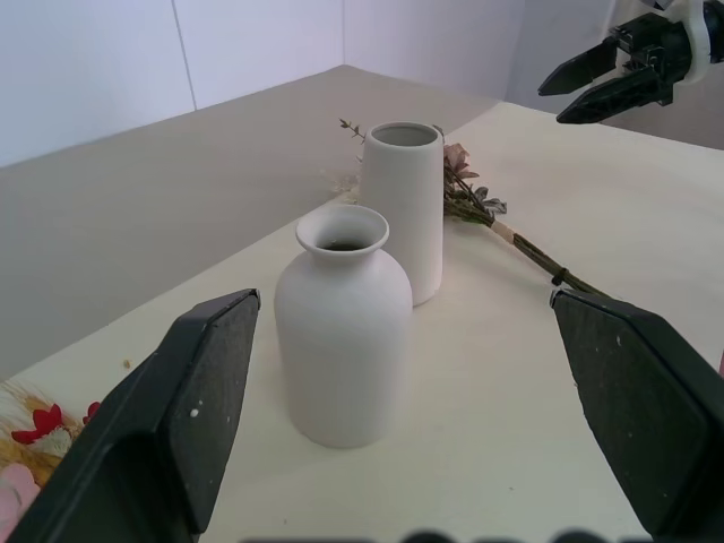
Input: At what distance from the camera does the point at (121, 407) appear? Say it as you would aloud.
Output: six centimetres
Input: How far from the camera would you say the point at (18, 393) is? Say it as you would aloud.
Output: thirty centimetres
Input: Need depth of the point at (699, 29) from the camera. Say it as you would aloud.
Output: thirty-four centimetres
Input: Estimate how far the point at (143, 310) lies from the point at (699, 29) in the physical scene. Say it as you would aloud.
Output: fifty centimetres
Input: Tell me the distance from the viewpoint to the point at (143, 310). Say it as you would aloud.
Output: thirty-eight centimetres
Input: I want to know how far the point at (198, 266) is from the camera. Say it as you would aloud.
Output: forty-two centimetres
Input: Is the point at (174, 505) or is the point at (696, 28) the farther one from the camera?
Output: the point at (696, 28)
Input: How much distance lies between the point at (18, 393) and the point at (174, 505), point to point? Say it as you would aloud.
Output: thirty-two centimetres
